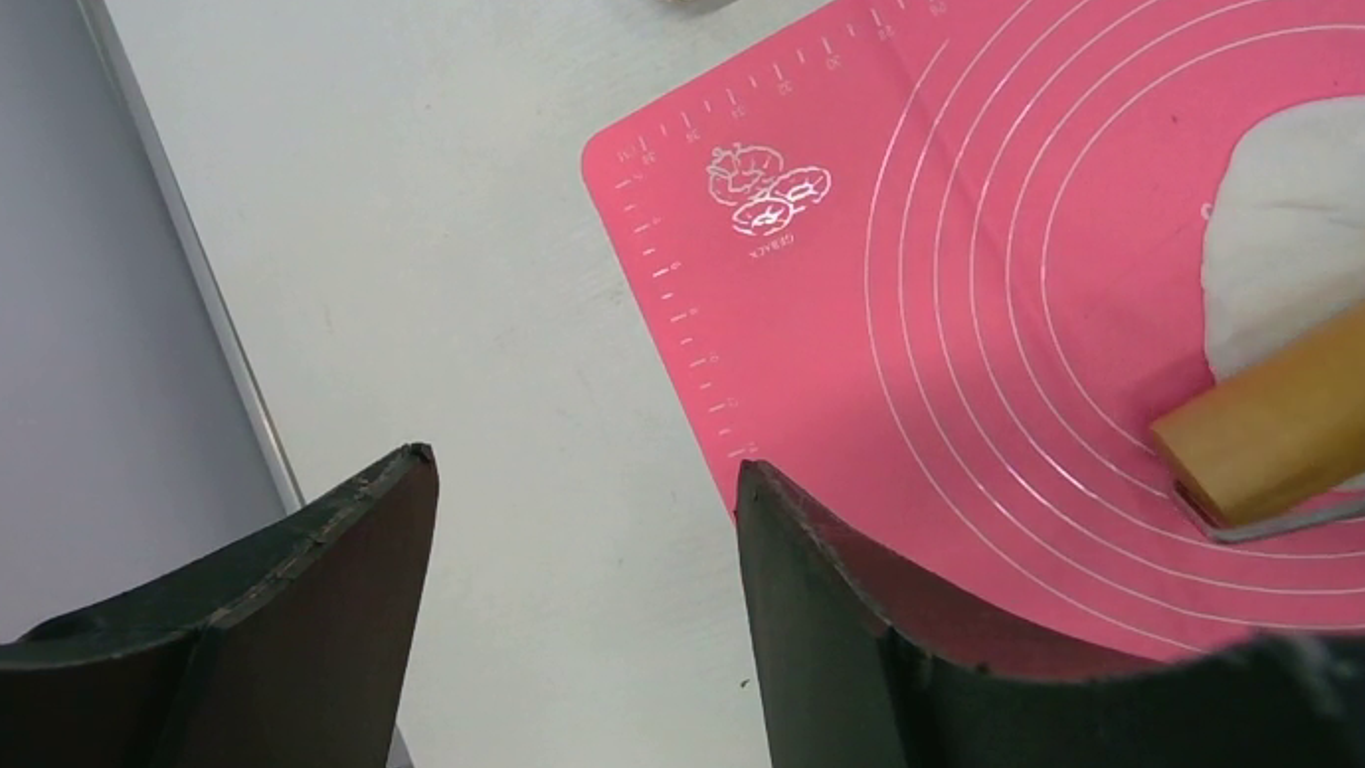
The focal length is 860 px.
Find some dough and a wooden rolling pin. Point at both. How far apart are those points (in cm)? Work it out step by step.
Dough: at (1334, 198), depth ≈ 26.5 cm
Wooden rolling pin: at (1346, 396), depth ≈ 24.2 cm
Gap in the image plane ≈ 6.4 cm
Depth gap = 26.5 - 24.2 = 2.3 cm
Total distance = √(gap in the image plane² + depth gap²) = √(6.4² + 2.3²) = 6.8 cm
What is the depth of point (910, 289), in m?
0.313
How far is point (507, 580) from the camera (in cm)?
38.5
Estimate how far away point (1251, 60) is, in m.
0.270
